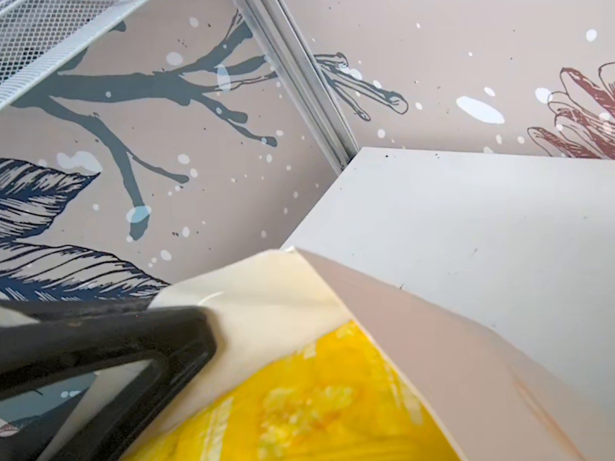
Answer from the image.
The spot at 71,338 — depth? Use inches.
4.9 inches from the camera.

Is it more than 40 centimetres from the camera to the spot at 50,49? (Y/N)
Y

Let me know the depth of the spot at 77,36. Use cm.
About 56.4 centimetres.

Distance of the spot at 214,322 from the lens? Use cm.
The spot at 214,322 sits about 14.3 centimetres away.

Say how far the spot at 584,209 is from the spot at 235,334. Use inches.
It's about 17.4 inches.

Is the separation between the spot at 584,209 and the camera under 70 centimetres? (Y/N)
Y

